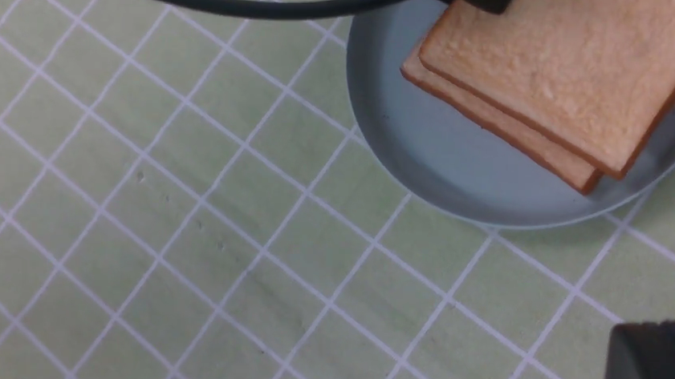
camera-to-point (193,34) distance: 0.444 meters
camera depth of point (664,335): 0.100 meters
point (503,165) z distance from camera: 0.373 meters
